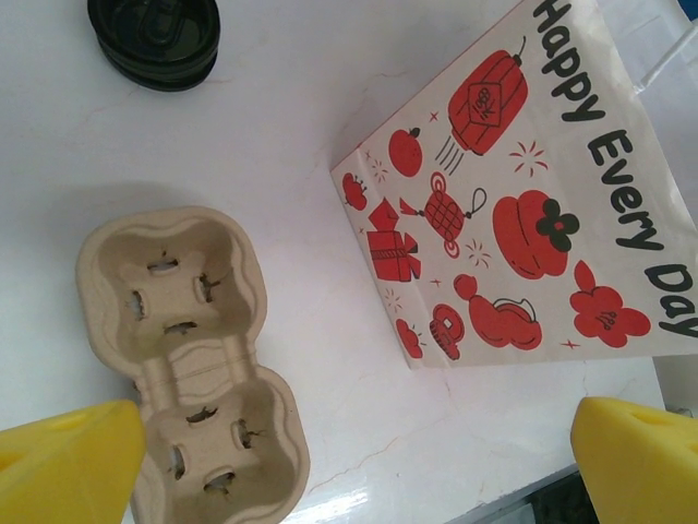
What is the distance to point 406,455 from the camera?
0.391 meters

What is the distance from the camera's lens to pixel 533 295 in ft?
0.900

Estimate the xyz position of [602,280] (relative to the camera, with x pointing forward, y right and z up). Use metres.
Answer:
(0.236, 0.140, -0.010)

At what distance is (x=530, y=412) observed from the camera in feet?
1.605

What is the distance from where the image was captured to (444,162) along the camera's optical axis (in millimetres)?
296

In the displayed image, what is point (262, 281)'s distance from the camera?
0.971 ft

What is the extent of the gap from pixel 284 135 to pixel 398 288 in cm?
17.8

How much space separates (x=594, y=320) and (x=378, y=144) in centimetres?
20.4

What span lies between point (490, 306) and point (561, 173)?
0.365 feet

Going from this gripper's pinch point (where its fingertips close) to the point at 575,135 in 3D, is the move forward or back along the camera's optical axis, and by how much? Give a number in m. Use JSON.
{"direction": "forward", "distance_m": 0.127}

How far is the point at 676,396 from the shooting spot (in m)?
0.696

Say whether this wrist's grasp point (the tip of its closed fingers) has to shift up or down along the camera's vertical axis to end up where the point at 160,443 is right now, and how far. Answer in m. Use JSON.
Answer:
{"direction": "down", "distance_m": 0.078}

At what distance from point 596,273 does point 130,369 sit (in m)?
0.269

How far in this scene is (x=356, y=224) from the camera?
408 millimetres

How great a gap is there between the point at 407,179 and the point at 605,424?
10.66 inches

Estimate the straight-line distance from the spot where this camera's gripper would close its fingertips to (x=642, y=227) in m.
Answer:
0.192

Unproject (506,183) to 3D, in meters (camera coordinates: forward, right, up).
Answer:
(0.263, 0.097, 0.048)

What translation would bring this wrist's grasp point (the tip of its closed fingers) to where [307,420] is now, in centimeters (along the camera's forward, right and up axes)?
(25.7, -3.6, -9.6)

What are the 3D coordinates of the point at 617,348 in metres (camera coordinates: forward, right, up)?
(0.243, 0.154, -0.050)

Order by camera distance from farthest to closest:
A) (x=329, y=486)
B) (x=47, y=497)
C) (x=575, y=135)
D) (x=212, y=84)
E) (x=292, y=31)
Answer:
(x=292, y=31) > (x=212, y=84) > (x=329, y=486) > (x=575, y=135) > (x=47, y=497)

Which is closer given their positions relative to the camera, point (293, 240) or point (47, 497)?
point (47, 497)

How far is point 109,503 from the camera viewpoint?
0.083m

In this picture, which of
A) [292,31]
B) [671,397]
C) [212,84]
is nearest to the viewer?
[212,84]

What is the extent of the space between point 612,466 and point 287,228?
0.326 m

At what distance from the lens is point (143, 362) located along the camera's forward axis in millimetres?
251

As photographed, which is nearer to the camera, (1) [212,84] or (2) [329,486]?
(2) [329,486]
